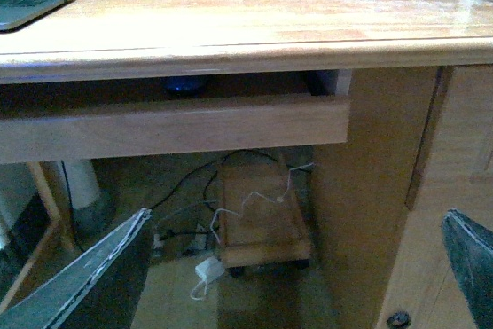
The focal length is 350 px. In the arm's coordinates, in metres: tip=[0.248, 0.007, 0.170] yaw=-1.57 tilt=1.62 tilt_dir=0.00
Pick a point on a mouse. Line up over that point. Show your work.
Mouse: pixel (185, 86)
Going straight down, the gripper lands at: (293, 279)
Error right in the image ≈ -0.090 m
Error up in the image ≈ 0.257 m
Image right, in the arm's axes = (cos(yaw), sin(yaw)) = (cos(-1.57), sin(-1.57)) = (0.001, -1.000)
Image up, in the arm's axes = (-sin(yaw), cos(yaw)) = (1.000, 0.001)
Move = error right × image right + error up × image up = -0.090 × (0.001, -1.000) + 0.257 × (1.000, 0.001) = (0.257, 0.090) m
New position = tip + move = (0.248, 0.007) + (0.257, 0.090) = (0.505, 0.097) m
Distance to move = √(0.257² + 0.090²) = 0.272 m
Lined up before the move (within 0.02 m)? 0.272 ≥ 0.02, so no
